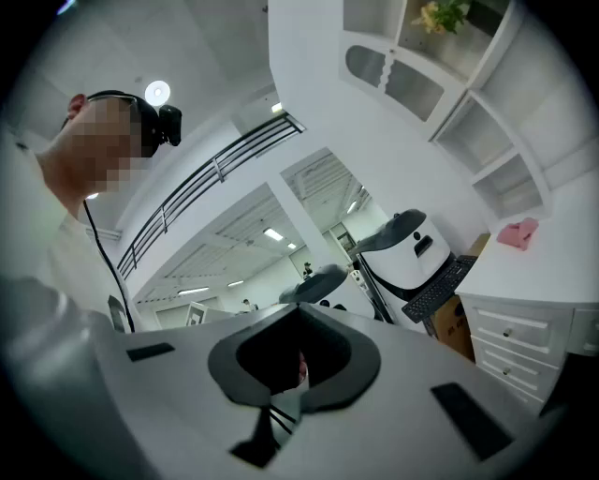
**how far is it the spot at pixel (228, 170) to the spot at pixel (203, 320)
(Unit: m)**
2.63

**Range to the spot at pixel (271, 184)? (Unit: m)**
1.78

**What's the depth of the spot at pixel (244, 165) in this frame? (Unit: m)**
2.14

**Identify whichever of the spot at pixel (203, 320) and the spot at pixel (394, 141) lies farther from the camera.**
spot at pixel (394, 141)

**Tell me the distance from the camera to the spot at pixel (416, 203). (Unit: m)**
0.97

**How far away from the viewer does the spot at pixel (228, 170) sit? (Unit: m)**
2.17

